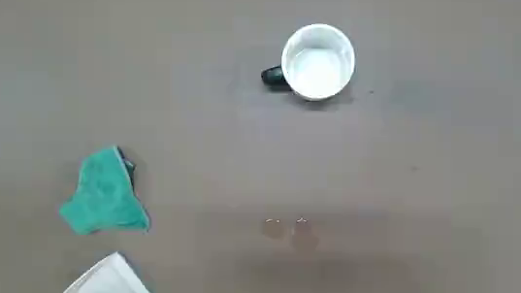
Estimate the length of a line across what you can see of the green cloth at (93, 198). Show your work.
True span ≈ 11.1 cm
Edge pixels: (60, 209), (132, 186)
Span in the image = √((132 − 60)² + (209 − 186)²) = 76 px
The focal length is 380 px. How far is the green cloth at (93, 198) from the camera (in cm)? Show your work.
Distance from the camera = focal length × true span ÷ span in the image = 380 × 11.1 ÷ 76 = 55.5 cm
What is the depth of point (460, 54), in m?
0.567
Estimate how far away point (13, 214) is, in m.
0.618
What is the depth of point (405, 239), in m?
0.611
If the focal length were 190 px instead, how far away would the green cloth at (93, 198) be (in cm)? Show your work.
Distance from the camera = focal length × true span ÷ span in the image = 190 × 11.1 ÷ 76 = 27.8 cm
